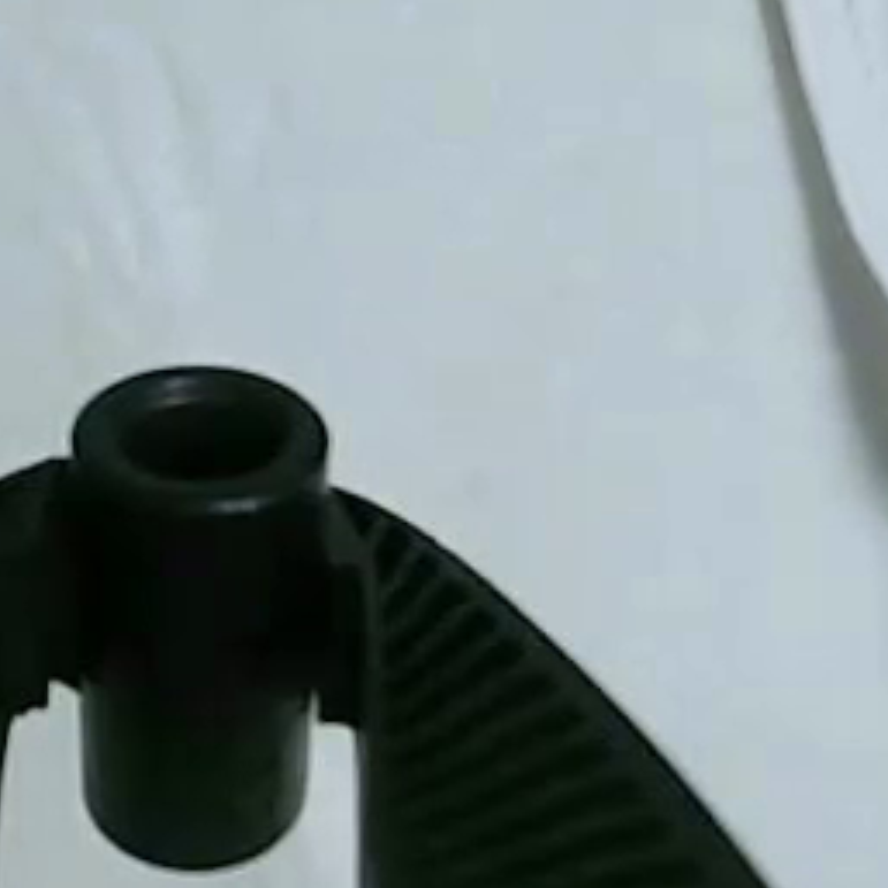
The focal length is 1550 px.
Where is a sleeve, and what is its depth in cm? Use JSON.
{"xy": [198, 665], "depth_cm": 12.6}
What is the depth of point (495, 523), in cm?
23.9
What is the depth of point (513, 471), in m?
0.240
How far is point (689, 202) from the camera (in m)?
0.246
